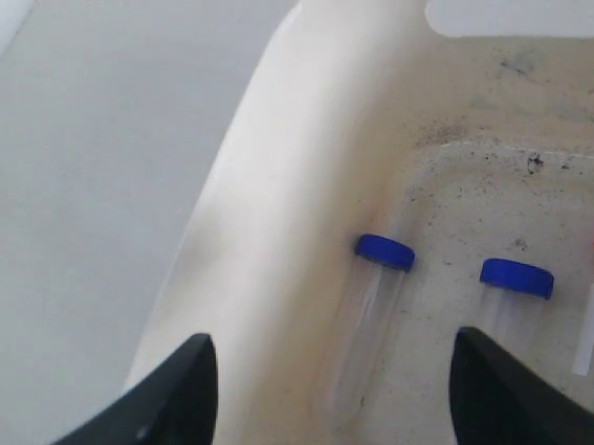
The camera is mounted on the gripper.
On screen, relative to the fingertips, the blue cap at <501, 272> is higher.
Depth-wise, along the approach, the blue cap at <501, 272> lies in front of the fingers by 129 millimetres.
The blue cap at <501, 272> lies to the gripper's right.
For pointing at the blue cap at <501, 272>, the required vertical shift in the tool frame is down.
